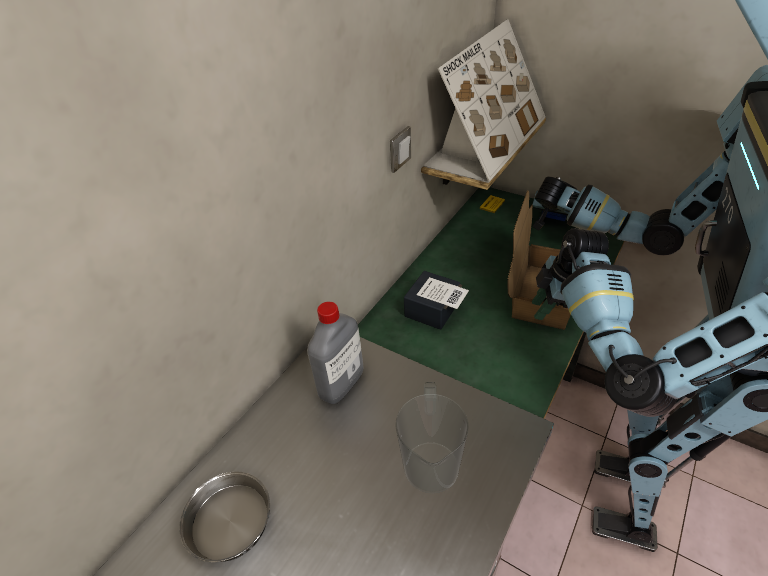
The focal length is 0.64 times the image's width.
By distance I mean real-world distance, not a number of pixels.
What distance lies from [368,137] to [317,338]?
46.0 cm

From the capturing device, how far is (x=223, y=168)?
0.779 meters

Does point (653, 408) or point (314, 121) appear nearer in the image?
point (653, 408)

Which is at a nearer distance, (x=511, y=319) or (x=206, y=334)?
(x=206, y=334)

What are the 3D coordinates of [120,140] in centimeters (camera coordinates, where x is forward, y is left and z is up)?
(62.4, 32.8, 18.4)

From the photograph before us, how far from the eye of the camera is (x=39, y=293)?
0.601 m

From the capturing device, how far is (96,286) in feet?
2.169

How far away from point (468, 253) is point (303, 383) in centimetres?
69.8

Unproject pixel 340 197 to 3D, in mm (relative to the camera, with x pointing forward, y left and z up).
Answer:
(1079, 94, 195)

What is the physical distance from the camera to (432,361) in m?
1.234

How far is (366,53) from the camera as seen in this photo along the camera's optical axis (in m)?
0.992

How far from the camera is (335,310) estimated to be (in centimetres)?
92.0

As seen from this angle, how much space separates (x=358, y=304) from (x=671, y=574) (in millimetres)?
1315

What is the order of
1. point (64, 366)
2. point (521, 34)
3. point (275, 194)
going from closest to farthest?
point (64, 366), point (275, 194), point (521, 34)

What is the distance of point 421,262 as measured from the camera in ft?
4.971

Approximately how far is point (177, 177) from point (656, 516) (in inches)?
71.82

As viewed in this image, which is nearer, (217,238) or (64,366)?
(64,366)

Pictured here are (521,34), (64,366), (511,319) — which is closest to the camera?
(64,366)

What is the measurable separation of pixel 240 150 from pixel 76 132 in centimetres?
25.6

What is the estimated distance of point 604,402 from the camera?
2040mm

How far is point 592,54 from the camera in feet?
4.499

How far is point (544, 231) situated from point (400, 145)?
0.640m

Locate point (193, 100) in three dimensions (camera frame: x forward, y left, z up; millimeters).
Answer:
(694, 264, 259)
